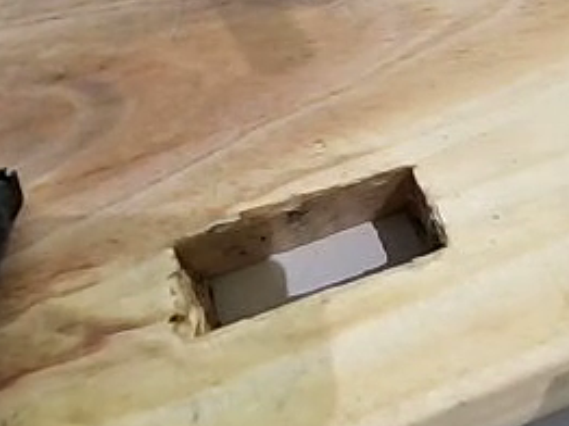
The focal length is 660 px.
Prompt: Is the seat board at x=446, y=29 less than 55 mm away from where the picture was taken?
Response: no

Prompt: Estimate the camera's range to the spot at x=350, y=31. (in millimeters) Answer in a sentence.
Response: From the viewpoint of this photo, the spot at x=350, y=31 is 111 mm away.

Prompt: 200 mm: is the spot at x=426, y=24 farther than that from the camera?
Response: no

Prompt: Is the spot at x=426, y=346 less than 40 mm out from the lens?
Response: no

